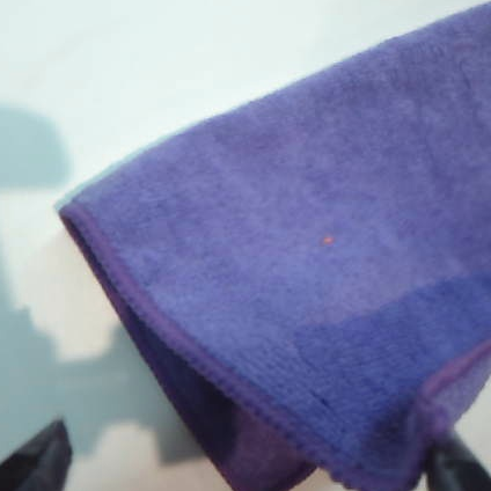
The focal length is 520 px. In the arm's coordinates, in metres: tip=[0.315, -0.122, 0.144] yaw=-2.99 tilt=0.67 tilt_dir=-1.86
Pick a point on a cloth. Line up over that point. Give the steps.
Cloth: pixel (322, 262)
Spot straight below the gripper: (179, 356)
Gap right in the picture ≈ 0.053 m
Gap up in the picture ≈ 0.036 m
Picture right, in the arm's axes = (cos(yaw), sin(yaw)) = (cos(-2.99), sin(-2.99)) = (-0.989, -0.151)
Picture up, in the arm's axes = (-sin(yaw), cos(yaw)) = (0.151, -0.989)
Move = gap right · picture right + gap up · picture up = 0.053 · (-0.989, -0.151) + 0.036 · (0.151, -0.989) = (-0.047, -0.044) m
New position = tip + move = (0.315, -0.122) + (-0.047, -0.044) = (0.268, -0.166) m
Length of the move = √((-0.047)² + (-0.044)²) = 0.064 m
Lined up already (within 0.02 m)? 0.064 ≥ 0.02, so no
